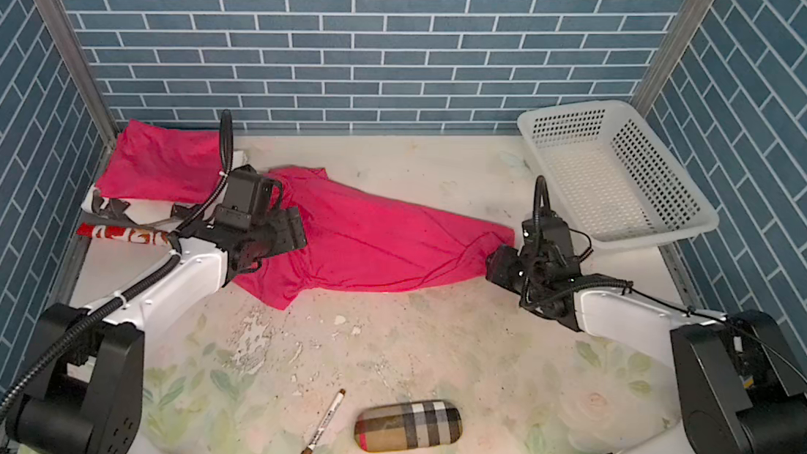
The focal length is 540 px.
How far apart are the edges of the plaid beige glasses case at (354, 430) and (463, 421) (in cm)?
16.5
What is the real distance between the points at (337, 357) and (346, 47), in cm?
59.5
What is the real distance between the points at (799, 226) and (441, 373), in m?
0.573
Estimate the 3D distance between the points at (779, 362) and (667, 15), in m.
0.786
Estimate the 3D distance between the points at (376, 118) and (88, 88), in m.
0.623
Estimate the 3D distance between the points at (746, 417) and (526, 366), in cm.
45.7
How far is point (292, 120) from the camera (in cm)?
125.0
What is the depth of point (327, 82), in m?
1.169
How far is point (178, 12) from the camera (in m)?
1.030
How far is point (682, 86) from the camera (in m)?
1.075
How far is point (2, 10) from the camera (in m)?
0.881
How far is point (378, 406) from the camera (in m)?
0.847
